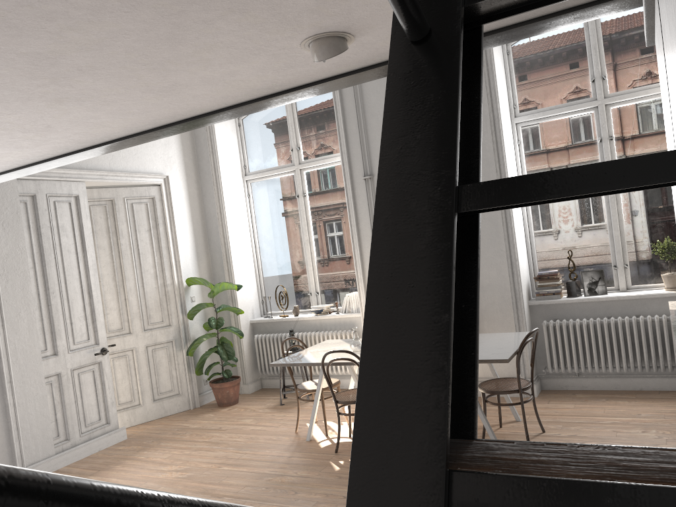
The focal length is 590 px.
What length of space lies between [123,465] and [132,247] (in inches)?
102

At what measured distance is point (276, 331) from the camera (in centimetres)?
778

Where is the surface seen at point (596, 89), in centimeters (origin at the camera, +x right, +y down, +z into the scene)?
(261, -171, 590)

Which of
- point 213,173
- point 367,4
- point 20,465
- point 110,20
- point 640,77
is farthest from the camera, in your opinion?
point 213,173

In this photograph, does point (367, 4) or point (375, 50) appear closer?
point (367, 4)

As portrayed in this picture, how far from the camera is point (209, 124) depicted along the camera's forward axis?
111 inches

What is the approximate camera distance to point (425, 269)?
0.50 metres

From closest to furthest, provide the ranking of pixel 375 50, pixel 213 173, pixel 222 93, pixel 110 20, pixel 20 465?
pixel 110 20 → pixel 375 50 → pixel 222 93 → pixel 20 465 → pixel 213 173

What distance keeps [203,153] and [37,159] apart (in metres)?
4.68

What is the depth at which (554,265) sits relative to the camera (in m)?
6.27

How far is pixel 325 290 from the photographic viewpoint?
7.64 metres

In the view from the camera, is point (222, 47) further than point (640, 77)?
No

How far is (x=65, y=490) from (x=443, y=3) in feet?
1.90

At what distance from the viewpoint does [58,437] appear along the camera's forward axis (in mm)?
5719

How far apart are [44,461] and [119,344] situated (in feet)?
5.23

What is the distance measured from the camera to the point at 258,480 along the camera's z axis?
469 cm

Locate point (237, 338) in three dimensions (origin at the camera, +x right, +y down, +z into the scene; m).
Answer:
(-1.33, 1.06, 7.74)

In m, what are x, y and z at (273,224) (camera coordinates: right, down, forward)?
(-0.87, -0.46, 7.95)

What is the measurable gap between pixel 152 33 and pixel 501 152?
4.81 meters

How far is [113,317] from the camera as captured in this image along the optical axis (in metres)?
6.80

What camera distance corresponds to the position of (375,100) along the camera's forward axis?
21.5 ft

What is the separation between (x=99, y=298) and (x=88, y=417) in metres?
1.23

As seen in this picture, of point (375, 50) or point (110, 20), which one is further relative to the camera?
point (375, 50)
